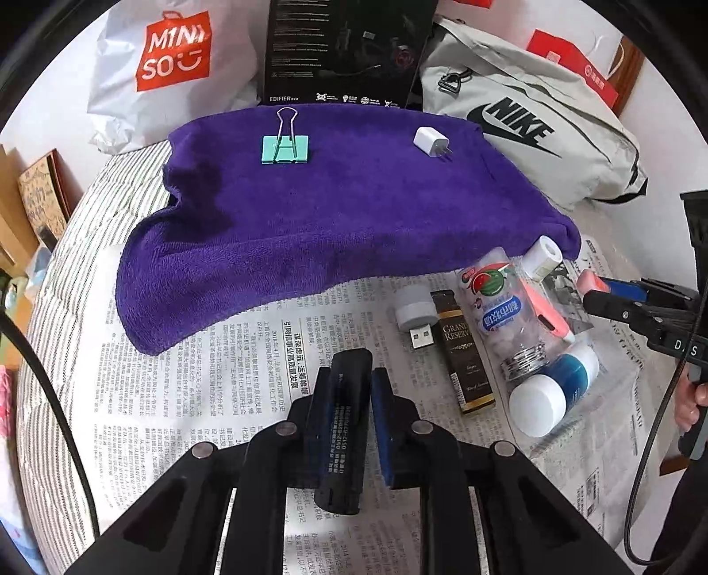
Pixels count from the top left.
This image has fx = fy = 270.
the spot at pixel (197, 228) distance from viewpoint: 149 mm
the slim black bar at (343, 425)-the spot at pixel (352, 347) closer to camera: the slim black bar at (343, 425)
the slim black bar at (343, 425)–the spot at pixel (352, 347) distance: 50 mm
